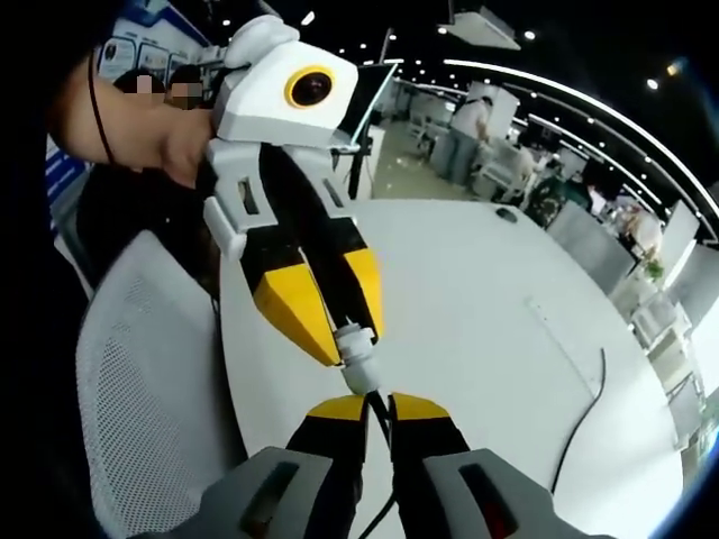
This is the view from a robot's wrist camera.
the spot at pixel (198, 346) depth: 0.241 metres.
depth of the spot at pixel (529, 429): 0.245 metres.
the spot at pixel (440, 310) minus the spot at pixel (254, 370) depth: 0.137 metres.
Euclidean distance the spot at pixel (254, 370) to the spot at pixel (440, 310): 0.303 metres.
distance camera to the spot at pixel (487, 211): 0.812 metres.
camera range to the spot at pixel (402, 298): 0.395 metres.
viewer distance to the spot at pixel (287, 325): 0.096 metres.
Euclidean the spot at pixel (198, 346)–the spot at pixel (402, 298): 0.323 metres.
